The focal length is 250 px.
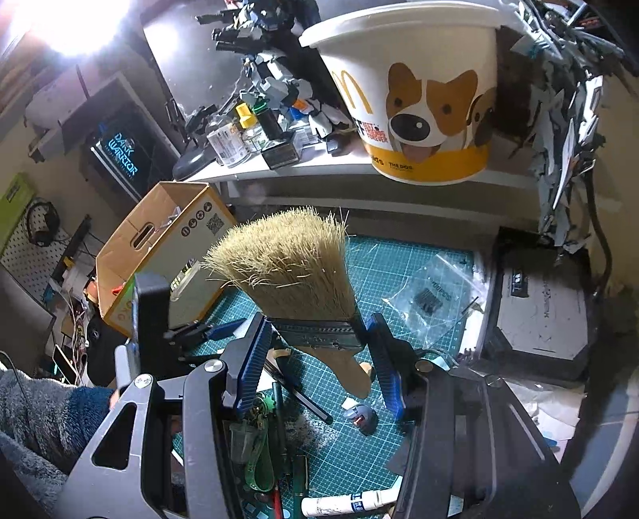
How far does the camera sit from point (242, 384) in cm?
7.3

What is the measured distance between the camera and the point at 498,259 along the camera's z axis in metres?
0.228

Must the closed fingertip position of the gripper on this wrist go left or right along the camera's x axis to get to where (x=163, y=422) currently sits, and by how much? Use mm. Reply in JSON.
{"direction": "left", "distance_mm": 53}

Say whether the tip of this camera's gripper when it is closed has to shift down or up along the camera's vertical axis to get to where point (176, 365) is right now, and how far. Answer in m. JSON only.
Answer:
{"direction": "down", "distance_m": 0.059}

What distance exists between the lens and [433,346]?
239 mm

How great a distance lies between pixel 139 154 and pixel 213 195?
0.387 m

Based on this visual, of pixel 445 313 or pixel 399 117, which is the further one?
pixel 445 313

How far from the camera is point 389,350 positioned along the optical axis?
0.087 metres

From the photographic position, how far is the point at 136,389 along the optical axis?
0.057 m

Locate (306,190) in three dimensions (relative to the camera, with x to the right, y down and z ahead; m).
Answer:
(-0.020, -0.121, 0.435)

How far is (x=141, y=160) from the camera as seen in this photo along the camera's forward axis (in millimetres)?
499

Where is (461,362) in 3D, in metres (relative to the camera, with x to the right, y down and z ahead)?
(0.153, 0.112, 0.213)

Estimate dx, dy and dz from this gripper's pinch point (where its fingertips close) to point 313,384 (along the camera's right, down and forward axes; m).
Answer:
(-0.005, 0.112, 0.133)

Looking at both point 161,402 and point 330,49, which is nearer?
point 161,402

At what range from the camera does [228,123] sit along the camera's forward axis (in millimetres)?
333

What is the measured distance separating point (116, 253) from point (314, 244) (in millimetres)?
668

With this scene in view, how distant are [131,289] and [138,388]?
301 mm

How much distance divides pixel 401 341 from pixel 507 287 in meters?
0.193

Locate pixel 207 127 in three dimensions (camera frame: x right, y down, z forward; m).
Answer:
(-0.178, -0.210, 0.333)

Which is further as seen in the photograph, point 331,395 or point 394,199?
point 394,199

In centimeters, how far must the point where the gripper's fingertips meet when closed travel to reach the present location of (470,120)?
17.2

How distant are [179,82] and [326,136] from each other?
32.8cm

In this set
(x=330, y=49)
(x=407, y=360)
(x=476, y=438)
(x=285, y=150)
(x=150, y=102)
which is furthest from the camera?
(x=150, y=102)

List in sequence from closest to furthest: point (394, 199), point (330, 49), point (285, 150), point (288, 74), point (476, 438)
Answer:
point (476, 438)
point (330, 49)
point (288, 74)
point (285, 150)
point (394, 199)

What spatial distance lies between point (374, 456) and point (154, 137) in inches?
31.82

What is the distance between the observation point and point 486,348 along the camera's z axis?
0.174m

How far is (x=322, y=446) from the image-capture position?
211 millimetres
